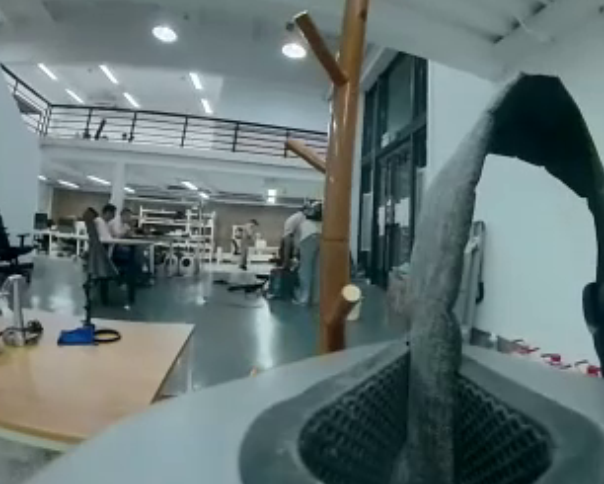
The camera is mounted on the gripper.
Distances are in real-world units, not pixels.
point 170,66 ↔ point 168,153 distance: 1.8m
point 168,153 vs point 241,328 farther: point 168,153
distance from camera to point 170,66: 4.3m
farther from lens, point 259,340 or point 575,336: point 259,340
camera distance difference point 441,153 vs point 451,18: 1.2m
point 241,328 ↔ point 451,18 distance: 3.2m
